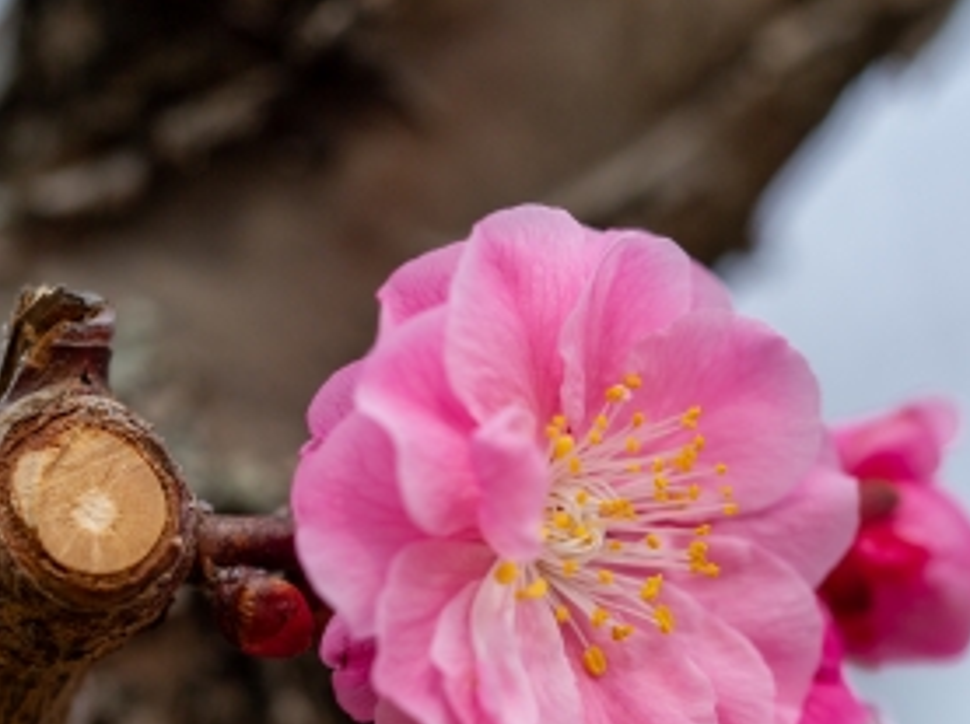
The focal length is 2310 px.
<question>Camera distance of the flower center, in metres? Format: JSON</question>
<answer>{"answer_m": 0.098}</answer>
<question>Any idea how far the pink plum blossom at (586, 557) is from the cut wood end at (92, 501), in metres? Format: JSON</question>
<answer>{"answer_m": 0.021}</answer>
